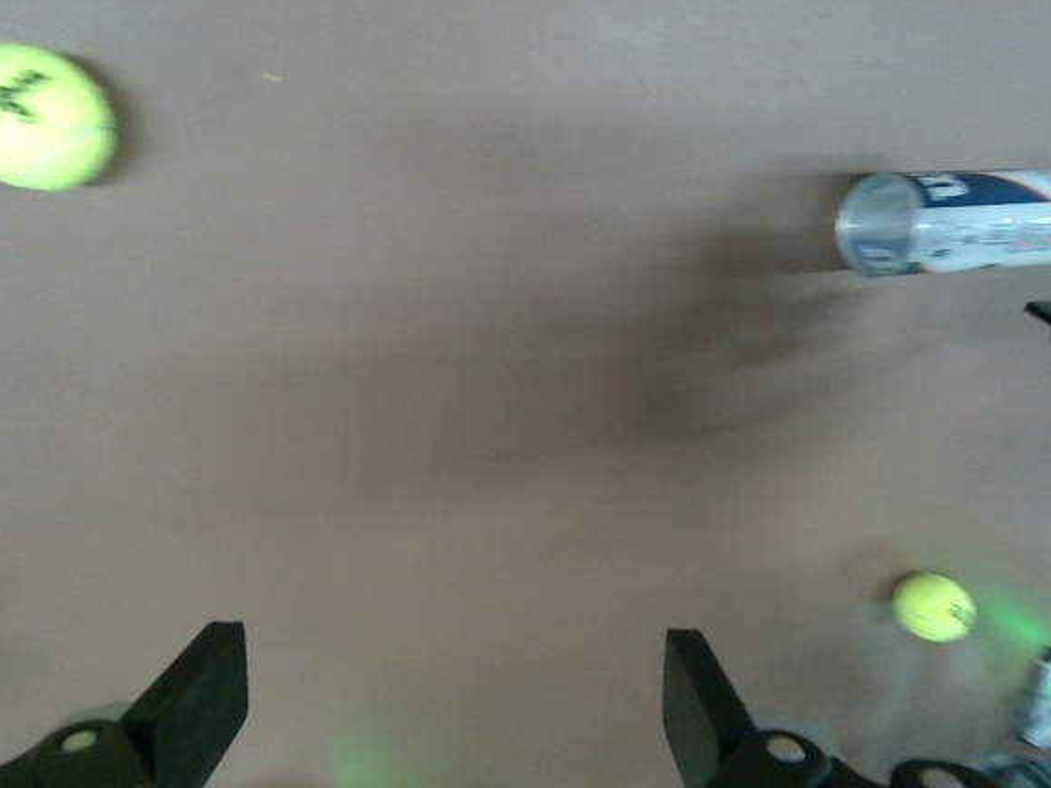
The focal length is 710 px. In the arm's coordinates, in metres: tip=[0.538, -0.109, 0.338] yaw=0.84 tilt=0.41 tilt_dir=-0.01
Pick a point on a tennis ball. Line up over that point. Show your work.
Tennis ball: pixel (24, 116)
Where the gripper would land: (341, 307)
Offset right in the image: about -0.139 m
Offset up in the image: about 0.121 m
Image right, in the arm's axes = (cos(yaw), sin(yaw)) = (cos(0.84), sin(0.84)) = (0.667, 0.745)
Image up, in the arm's axes = (-sin(yaw), cos(yaw)) = (-0.745, 0.667)
Move = offset right * image right + offset up * image up = -0.139 * (0.667, 0.745) + 0.121 * (-0.745, 0.667) = (-0.183, -0.023) m
Target = tip + move = (0.538, -0.109) + (-0.183, -0.023) = (0.355, -0.132) m
Length of the move = sqrt((-0.183)^2 + (-0.023)^2) = 0.184 m
Lined up already (within 0.02 m)? 0.184 >= 0.02, so no
